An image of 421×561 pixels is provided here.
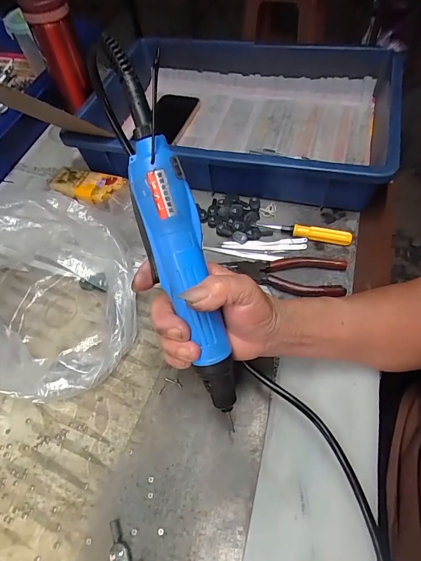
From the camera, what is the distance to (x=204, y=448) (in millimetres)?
318

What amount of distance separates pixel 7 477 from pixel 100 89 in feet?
1.122

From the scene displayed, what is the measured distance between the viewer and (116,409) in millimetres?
345

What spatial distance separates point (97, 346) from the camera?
1.250 feet

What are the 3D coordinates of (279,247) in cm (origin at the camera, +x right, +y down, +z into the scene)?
(8.4, -4.0, 42.8)

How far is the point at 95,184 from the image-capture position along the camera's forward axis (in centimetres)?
48.7

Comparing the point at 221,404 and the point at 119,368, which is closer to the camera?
the point at 221,404

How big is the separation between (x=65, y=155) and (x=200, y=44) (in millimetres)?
280

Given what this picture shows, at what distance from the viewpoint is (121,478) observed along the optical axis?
312 mm

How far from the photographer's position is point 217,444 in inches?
12.56

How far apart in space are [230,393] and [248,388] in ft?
0.225

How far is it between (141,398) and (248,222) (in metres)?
0.244

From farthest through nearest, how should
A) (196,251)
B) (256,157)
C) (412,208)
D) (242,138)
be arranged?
(412,208) > (242,138) > (256,157) > (196,251)

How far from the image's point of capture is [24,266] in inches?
17.76

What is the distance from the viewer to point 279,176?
0.418 m

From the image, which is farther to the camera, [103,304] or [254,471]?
[103,304]

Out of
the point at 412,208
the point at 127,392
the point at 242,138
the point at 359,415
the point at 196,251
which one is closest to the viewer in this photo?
the point at 196,251

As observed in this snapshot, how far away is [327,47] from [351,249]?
1.014 ft

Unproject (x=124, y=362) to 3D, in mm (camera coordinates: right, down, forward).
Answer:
(-91, 87, 372)

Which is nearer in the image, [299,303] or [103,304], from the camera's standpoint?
[299,303]

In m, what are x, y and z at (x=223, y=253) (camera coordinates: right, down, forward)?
(0.016, -0.033, 0.436)

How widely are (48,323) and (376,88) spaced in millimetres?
564

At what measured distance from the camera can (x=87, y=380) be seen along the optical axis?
0.342m
